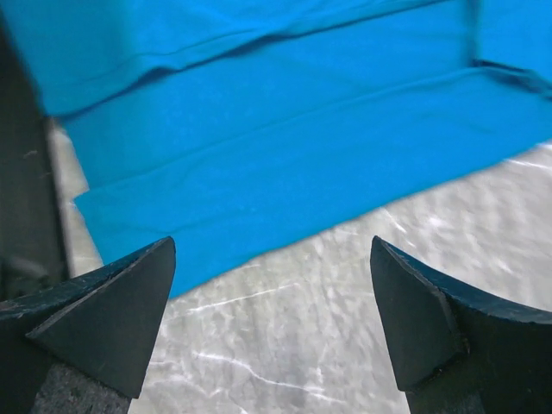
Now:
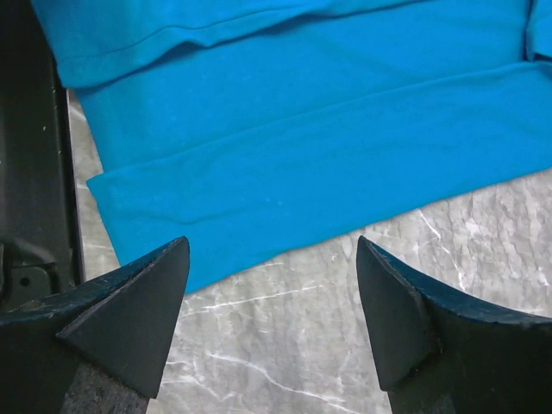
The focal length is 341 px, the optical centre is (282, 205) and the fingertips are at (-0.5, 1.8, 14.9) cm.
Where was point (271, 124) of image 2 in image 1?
[242, 137]
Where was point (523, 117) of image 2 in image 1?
[474, 118]
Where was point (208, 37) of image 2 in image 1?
[178, 61]
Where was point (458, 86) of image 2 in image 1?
[411, 93]
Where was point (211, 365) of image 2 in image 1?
[198, 363]
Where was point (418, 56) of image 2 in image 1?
[373, 68]
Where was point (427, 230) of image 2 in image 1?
[393, 227]
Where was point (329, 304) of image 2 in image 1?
[305, 301]
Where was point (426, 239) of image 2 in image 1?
[392, 235]
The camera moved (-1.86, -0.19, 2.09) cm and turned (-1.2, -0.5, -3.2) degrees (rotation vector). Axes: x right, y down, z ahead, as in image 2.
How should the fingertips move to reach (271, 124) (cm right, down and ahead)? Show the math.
In image 1: (242, 137)
Lens distortion: small
Corrected for the turn = (242, 137) rotated by (1.2, 0.5, 3.2) degrees = (249, 128)
Disparity in x = 249 - 271 = -22 px
Pixels from centre = 249 - 282 = -33 px
Depth = (focal length × move right - pixels from centre × move ahead) / disparity = (341 × (-1.86) - (-33) × 2.09) / (-22) = (-634.26 - (-68.97)) / (-22) = -565.29 / (-22) = 25.7 cm
Right of the camera = (x - centre x) × depth / focal length = (271 - 282) × 25.7 / 341 = -0.8 cm
Down from the camera = (y - centre y) × depth / focal length = (124 - 205) × 25.7 / 341 = -6.1 cm
Offset = (right, down, depth) - fingertips = (-0.8, -6.1, 25.7) - (-0.5, 1.8, 14.9) = (-0.3, -7.9, 10.8) cm
Between the fingers? no
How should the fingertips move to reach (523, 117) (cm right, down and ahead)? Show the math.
In image 1: (474, 118)
Lens distortion: small
Corrected for the turn = (474, 118) rotated by (1.2, 0.5, 3.2) degrees = (484, 121)
Disparity in x = 484 - 523 = -39 px
Pixels from centre = 484 - 282 = 202 px
Depth = (focal length × move right - pixels from centre × move ahead) / disparity = (341 × (-1.86) - 202 × 2.09) / (-39) = (-634.26 - 422.18) / (-39) = -1056.44 / (-39) = 27.1 cm
Right of the camera ≈ 19.4 cm
Down from the camera ≈ -7.1 cm
Offset = (right, down, depth) - fingertips = (19.4, -7.1, 27.1) - (-0.5, 1.8, 14.9) = (19.9, -8.9, 12.2) cm
Between the fingers? no
